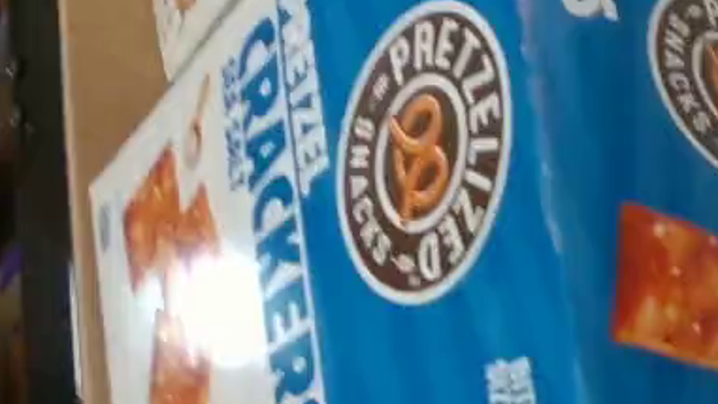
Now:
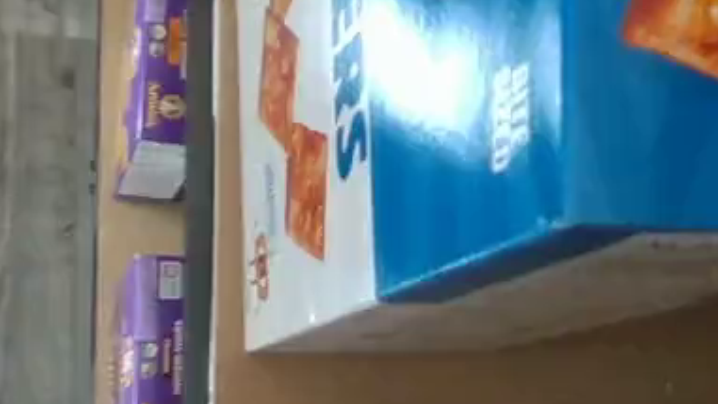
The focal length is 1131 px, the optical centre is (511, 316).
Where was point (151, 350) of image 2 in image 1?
out of view
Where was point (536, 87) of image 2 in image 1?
[539, 376]
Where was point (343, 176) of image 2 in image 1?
out of view
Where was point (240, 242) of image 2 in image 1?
out of view
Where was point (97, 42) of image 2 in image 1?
out of view
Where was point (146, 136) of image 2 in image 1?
out of view
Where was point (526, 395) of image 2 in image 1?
out of view
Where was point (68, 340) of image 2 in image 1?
out of view
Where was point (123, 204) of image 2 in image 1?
out of view
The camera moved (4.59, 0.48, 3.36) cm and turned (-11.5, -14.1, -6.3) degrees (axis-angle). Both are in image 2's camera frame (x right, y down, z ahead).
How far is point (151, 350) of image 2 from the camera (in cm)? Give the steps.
Match in image 1: out of view, so can't triangulate
Estimated depth ~ 74.4 cm
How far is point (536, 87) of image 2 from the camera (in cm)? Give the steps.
Match in image 1: (539, 376)
Lens distortion: small
With the camera's turn undone = (539, 376) rotated by (11.5, 14.1, 6.3) degrees = (833, 164)
Shift in x = 833 - 536 = 297 px
Pixels from centre = 833 - 511 = 322 px
Depth = (focal length * move right - pixels from centre * move ahead) / shift = (1131 * 4.59 - 322 * 3.36) / 297 = (5191.29 - 1081.92) / 297 = 4109.37 / 297 = 13.8 cm
